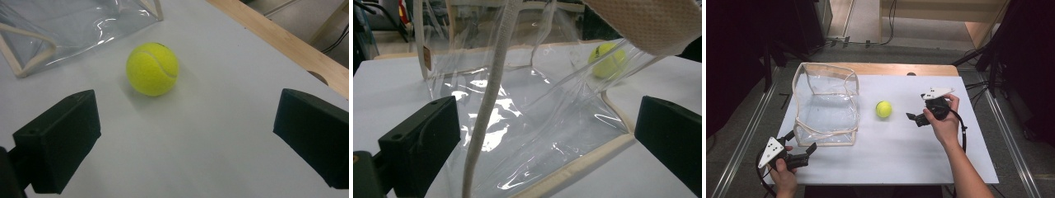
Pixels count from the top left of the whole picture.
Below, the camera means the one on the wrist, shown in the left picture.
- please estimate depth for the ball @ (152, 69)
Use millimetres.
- about 203 mm
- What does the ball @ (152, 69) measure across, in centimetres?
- about 6.2 cm
